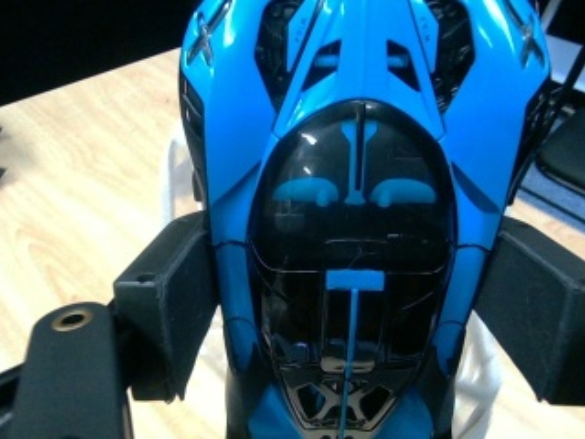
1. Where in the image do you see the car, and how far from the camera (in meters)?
(357, 192), 0.07 meters
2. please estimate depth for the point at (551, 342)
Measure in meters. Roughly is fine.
I'd say 0.07 meters.
